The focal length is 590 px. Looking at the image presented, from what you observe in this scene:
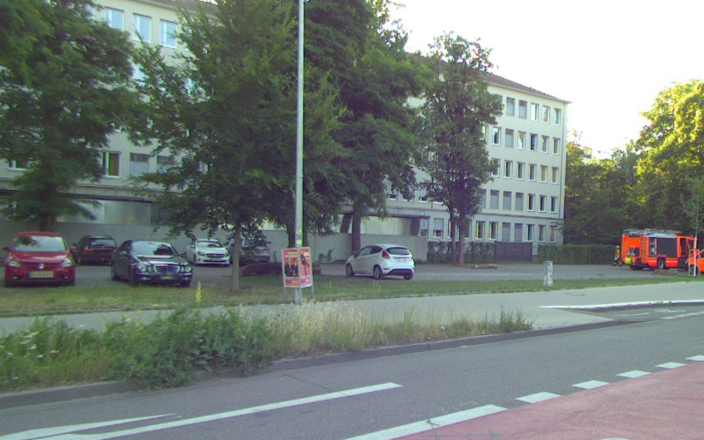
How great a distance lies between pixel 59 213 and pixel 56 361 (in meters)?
29.4

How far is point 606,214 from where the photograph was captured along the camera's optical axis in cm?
5828

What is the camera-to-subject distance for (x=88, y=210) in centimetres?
3418

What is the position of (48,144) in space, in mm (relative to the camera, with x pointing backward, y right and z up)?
(-29526, -14211, 3378)

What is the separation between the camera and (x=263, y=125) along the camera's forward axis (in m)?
15.4

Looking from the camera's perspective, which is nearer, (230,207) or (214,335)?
(214,335)

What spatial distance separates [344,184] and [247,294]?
23.7 feet

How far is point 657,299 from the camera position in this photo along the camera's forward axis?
17.1 meters

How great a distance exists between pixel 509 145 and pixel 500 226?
26.9 ft

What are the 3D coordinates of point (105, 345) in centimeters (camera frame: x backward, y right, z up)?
(-727, -291, -145)

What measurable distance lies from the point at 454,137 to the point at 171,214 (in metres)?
28.8

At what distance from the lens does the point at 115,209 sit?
114ft

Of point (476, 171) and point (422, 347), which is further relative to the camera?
point (476, 171)

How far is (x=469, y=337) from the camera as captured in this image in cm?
973

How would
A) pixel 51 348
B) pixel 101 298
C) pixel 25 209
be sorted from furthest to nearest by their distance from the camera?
pixel 25 209 → pixel 101 298 → pixel 51 348

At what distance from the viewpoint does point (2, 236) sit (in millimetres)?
32110

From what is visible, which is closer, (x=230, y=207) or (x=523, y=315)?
(x=523, y=315)

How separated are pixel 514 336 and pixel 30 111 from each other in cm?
2999

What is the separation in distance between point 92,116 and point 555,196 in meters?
50.2

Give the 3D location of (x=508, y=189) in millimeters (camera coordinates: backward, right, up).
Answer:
(-60933, 16637, 3199)

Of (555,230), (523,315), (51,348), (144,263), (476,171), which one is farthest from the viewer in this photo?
(555,230)

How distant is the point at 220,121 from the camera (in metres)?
17.3

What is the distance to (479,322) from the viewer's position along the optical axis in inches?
419
